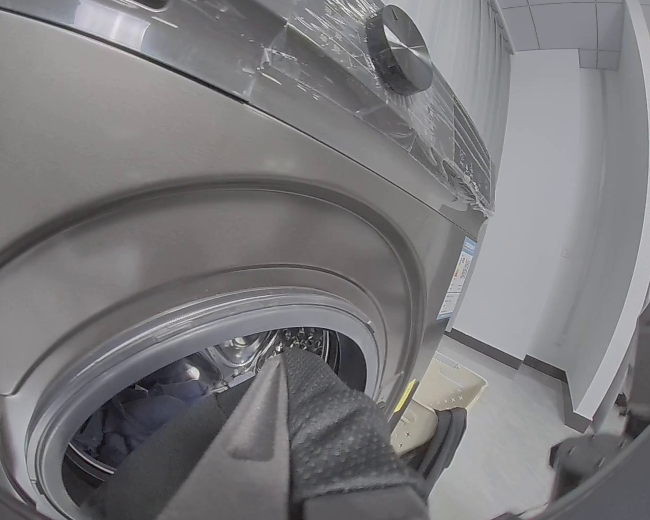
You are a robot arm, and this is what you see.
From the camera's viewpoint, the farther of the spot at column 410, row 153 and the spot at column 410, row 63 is the spot at column 410, row 153.
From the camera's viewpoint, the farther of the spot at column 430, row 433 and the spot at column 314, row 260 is the spot at column 430, row 433.
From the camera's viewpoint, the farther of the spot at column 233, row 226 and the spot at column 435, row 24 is the spot at column 435, row 24.
